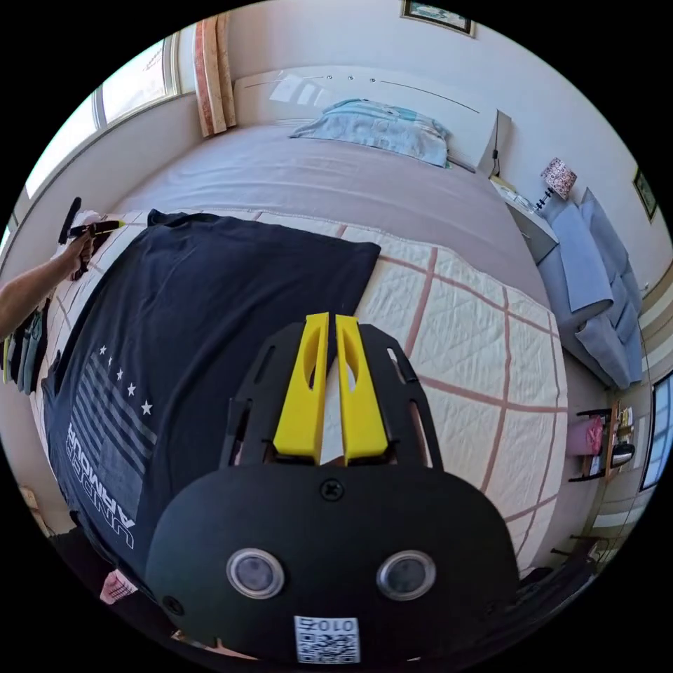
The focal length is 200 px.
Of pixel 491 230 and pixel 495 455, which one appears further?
pixel 491 230

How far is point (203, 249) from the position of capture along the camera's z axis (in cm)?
30.4

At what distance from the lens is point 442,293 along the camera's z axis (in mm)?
300

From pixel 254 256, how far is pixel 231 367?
19.4 cm

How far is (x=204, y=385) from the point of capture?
219mm

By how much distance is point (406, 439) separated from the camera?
6.1 cm

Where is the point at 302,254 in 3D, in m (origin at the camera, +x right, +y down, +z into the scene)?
(-0.060, -0.150, 0.310)

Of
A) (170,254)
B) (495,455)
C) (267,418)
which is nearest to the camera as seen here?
(267,418)

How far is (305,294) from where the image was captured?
0.914 ft

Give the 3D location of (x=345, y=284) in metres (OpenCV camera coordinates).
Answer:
(0.012, -0.088, 0.289)

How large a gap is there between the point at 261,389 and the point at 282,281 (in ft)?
0.80

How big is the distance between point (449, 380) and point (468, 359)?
53 mm

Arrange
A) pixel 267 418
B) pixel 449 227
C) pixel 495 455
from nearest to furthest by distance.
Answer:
1. pixel 267 418
2. pixel 495 455
3. pixel 449 227

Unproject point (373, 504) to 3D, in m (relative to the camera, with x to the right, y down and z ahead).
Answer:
(0.009, 0.043, 0.041)

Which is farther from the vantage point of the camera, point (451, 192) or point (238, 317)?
point (451, 192)

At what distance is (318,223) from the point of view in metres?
0.35

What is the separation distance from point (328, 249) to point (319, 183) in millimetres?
298

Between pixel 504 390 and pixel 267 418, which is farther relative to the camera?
pixel 504 390

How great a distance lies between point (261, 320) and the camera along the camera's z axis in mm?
259

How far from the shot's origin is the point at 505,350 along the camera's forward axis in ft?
0.87

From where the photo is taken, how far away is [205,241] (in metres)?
0.31

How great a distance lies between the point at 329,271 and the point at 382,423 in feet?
0.90

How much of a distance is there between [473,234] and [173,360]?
0.69 m
